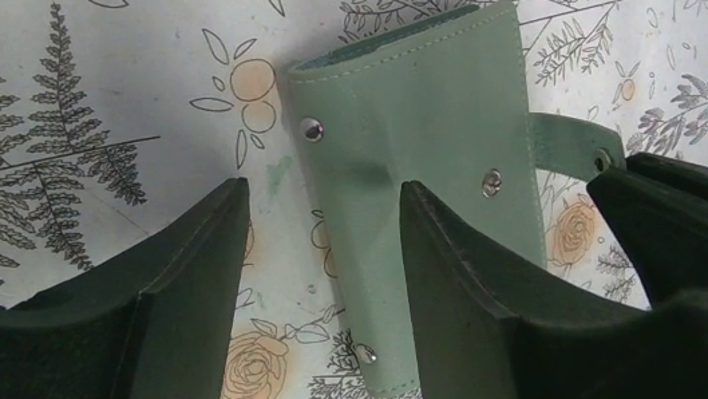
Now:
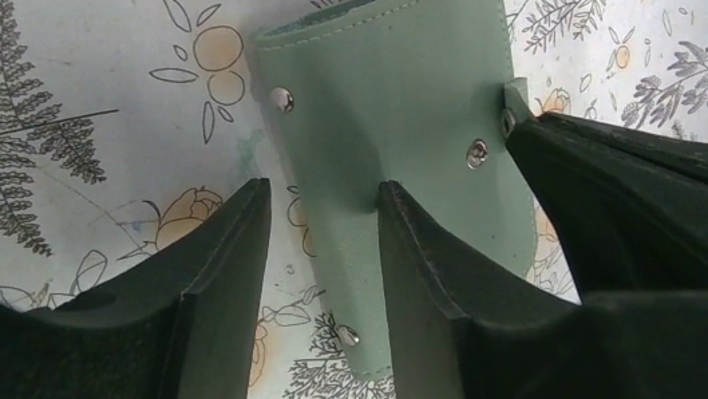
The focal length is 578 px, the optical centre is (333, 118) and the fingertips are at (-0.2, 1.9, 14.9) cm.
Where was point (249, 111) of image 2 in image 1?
[280, 139]
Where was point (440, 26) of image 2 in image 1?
[462, 61]
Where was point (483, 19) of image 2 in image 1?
[502, 55]
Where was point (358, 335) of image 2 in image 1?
[375, 353]
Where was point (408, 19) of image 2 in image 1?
[432, 55]
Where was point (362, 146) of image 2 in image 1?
[383, 173]
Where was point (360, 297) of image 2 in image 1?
[379, 318]
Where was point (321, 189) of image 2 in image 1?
[344, 212]
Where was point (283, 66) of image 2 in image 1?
[313, 97]
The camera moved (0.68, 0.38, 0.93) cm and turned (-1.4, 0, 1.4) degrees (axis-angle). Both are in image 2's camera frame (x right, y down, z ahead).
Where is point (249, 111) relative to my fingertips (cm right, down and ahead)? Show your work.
Match in image 1: (280, 139)
Lens distortion: small
Without the rotation = (280, 139) rotated by (1.4, 0, -1.4) degrees = (280, 126)
Disparity in x = 280 - 249 = 31 px
Pixels from centre = 280 - 333 = -53 px
Depth = (focal length * move right - pixels from centre * move ahead) / disparity = (578 * 0.68 - (-53) * 0.93) / 31 = (393.04 - (-49.29)) / 31 = 442.33 / 31 = 14.3 cm
Right of the camera = (x - centre x) * depth / focal length = (249 - 333) * 14.3 / 578 = -2.1 cm
Down from the camera = (y - centre y) * depth / focal length = (111 - 118) * 14.3 / 578 = -0.2 cm
Offset = (right, down, depth) - fingertips = (-2.1, -0.2, 14.3) - (-0.2, 1.9, 14.9) = (-1.9, -2.1, -0.6) cm
Would closing now pinch that exact spot? maybe
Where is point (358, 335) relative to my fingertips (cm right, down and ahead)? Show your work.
Match in image 1: (375, 353)
Lens distortion: small
Without the rotation = (375, 353) rotated by (1.4, 0, -1.4) degrees = (380, 336)
Disparity in x = 380 - 358 = 22 px
Pixels from centre = 380 - 333 = 47 px
Depth = (focal length * move right - pixels from centre * move ahead) / disparity = (578 * 0.68 - 47 * 0.93) / 22 = (393.04 - 43.71) / 22 = 349.33 / 22 = 15.9 cm
Right of the camera = (x - centre x) * depth / focal length = (358 - 333) * 15.9 / 578 = 0.7 cm
Down from the camera = (y - centre y) * depth / focal length = (335 - 118) * 15.9 / 578 = 6.0 cm
Offset = (right, down, depth) - fingertips = (0.7, 6.0, 15.9) - (-0.2, 1.9, 14.9) = (0.9, 4.1, 1.0) cm
Would closing now pinch that exact spot? no
